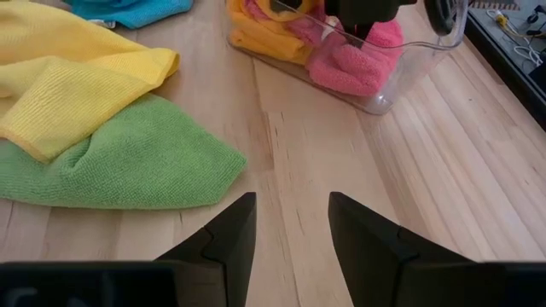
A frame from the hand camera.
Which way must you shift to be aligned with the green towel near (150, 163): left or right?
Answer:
left
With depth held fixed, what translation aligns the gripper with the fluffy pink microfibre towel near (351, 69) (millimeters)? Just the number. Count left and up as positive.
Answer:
-77, 38
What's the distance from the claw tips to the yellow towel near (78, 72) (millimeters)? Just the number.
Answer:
212
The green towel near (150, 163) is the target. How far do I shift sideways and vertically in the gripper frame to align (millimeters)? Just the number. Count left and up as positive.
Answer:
103, -25
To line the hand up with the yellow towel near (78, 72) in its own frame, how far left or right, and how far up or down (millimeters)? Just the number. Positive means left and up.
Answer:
162, 41
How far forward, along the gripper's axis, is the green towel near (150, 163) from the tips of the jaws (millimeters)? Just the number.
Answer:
102
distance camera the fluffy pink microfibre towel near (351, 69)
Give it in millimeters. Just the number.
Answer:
299
